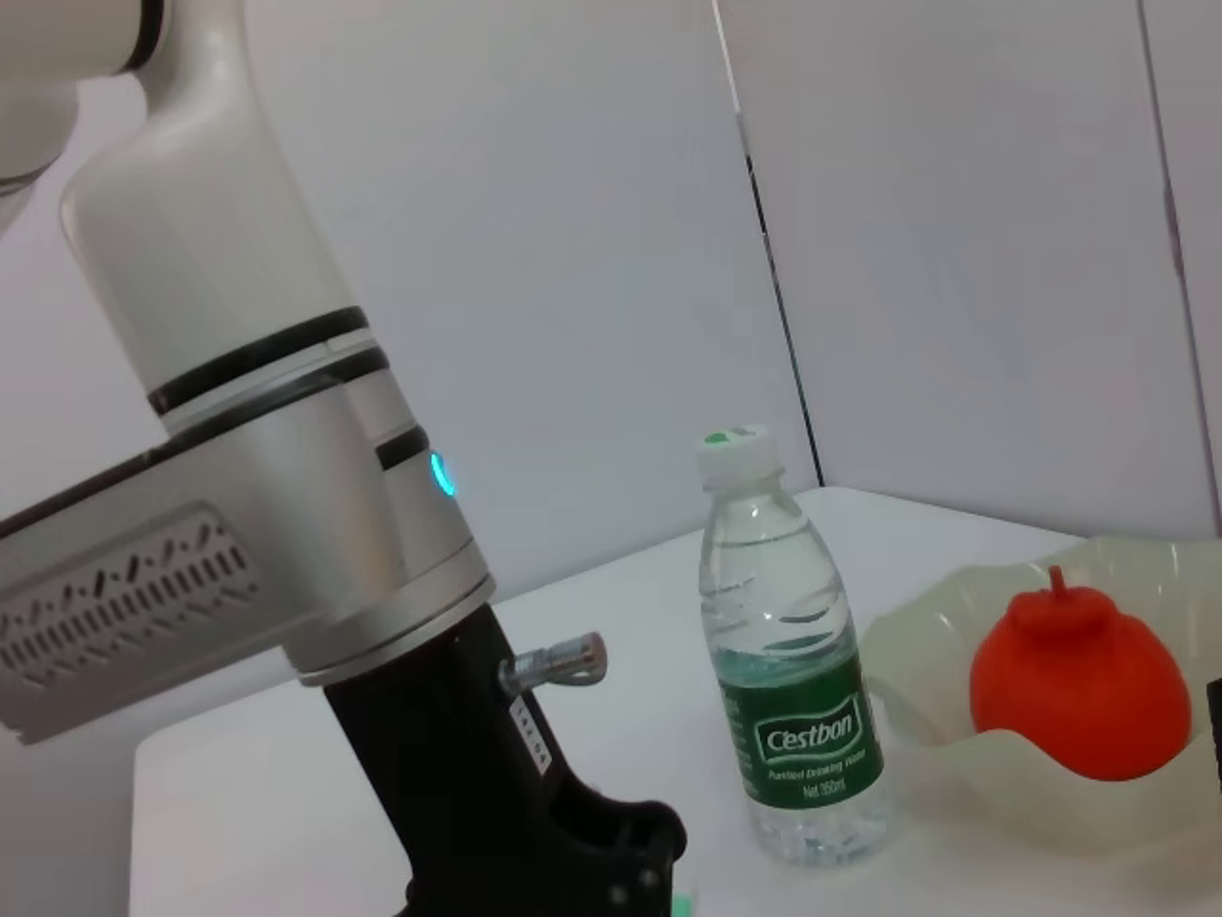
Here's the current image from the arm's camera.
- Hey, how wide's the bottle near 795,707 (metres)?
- Looks like 0.058 metres.
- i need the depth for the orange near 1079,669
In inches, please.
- 18.7 inches.
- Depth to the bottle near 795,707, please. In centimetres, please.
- Roughly 45.0 centimetres.
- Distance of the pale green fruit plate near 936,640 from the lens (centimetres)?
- That's 55.5 centimetres.
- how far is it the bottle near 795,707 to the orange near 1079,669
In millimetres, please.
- Straight line: 122 millimetres.
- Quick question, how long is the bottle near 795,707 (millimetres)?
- around 179 millimetres
